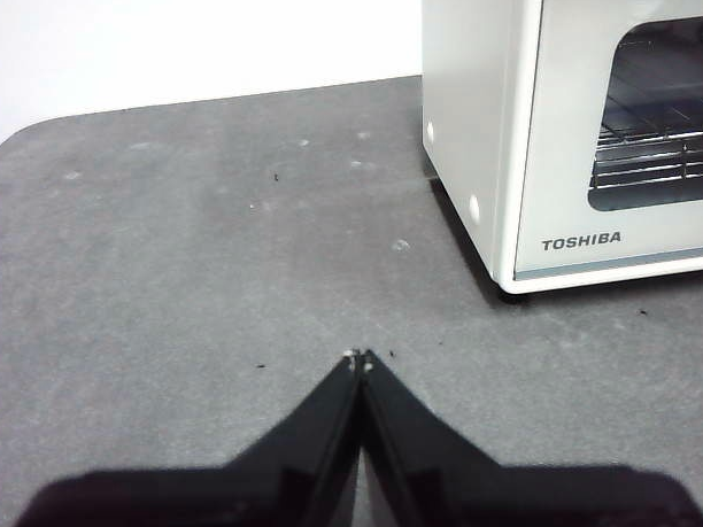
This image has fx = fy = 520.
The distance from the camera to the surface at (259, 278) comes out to 0.358 meters.
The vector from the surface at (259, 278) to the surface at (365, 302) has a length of 0.080 meters.
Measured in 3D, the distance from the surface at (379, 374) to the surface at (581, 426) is 0.172 meters.
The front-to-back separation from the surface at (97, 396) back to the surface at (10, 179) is 0.244 meters.
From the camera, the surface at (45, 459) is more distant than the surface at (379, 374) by 0.140 meters.
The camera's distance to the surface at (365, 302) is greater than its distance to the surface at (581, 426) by 0.085 meters.
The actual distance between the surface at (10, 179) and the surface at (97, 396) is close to 0.353 meters.
